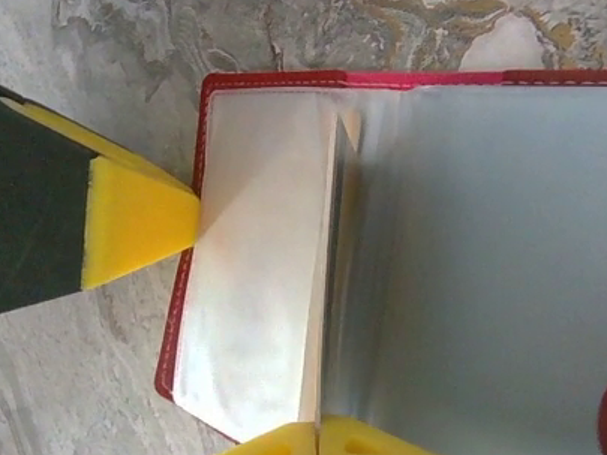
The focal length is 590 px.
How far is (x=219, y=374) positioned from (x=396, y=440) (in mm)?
96

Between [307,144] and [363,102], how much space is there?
0.058 feet

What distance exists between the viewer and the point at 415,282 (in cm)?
12.8

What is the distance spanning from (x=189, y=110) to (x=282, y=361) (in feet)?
0.30

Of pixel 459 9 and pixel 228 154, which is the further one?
pixel 228 154

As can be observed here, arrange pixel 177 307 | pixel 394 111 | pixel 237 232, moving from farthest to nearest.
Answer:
1. pixel 177 307
2. pixel 237 232
3. pixel 394 111

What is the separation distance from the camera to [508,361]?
0.11 m

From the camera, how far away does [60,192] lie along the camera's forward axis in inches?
5.83

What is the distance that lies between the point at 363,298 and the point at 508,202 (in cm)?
4.2

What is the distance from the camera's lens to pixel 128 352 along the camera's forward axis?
0.22 m

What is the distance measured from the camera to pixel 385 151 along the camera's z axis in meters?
0.14

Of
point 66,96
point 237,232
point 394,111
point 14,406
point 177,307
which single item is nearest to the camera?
point 394,111

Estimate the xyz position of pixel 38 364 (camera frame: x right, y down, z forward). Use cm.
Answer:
(-12.1, 6.3, 26.7)

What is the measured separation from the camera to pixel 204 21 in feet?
0.63

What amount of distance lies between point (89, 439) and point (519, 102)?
0.21 meters

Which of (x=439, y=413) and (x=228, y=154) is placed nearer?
(x=439, y=413)

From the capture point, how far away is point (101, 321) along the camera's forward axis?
23.0 cm

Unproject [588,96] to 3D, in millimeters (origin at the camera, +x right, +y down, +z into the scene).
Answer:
(52, -24, 106)

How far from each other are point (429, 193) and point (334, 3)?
0.06 m

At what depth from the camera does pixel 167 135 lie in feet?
0.67

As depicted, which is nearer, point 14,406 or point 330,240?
point 330,240

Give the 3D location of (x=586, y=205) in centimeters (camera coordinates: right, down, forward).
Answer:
(5.1, -0.4, 10.4)

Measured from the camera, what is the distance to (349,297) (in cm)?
14.1
